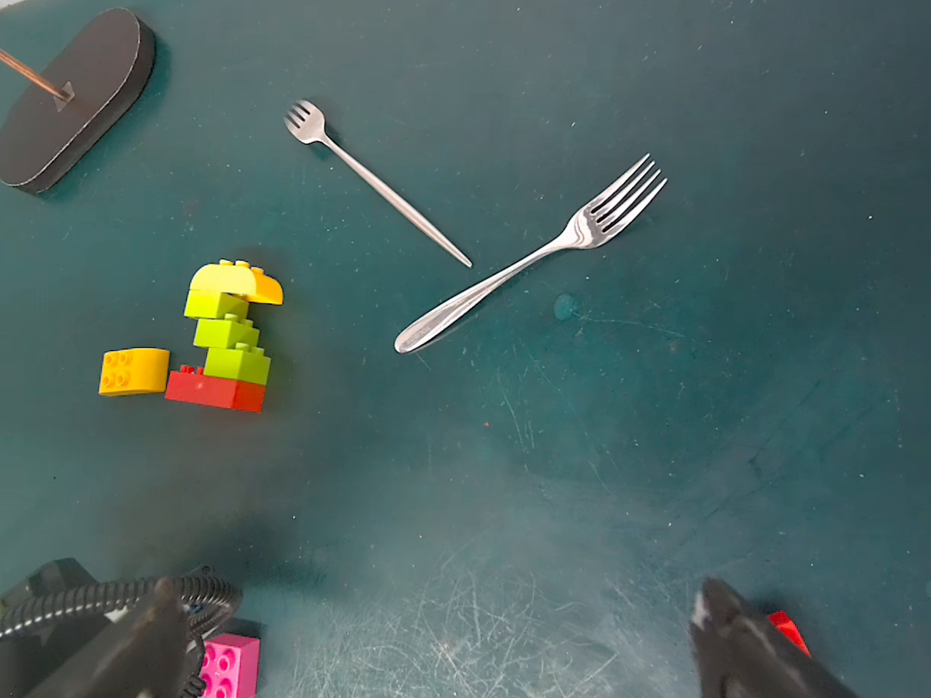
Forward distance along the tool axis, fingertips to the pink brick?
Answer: About 135 mm.
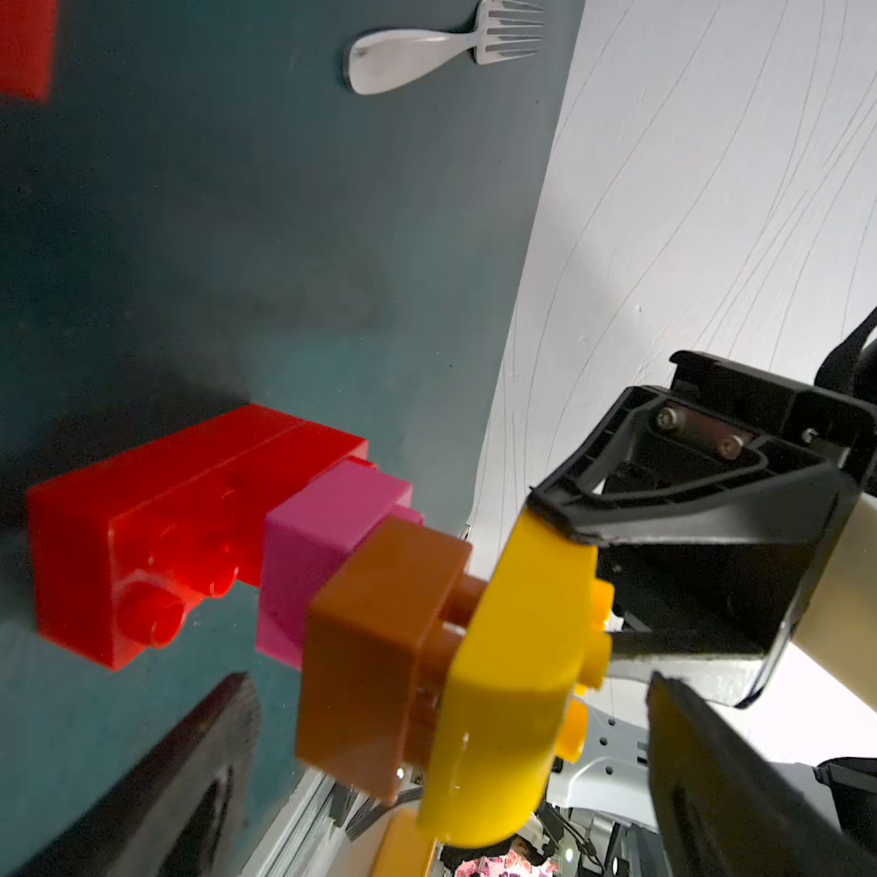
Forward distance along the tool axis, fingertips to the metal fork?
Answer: About 138 mm.
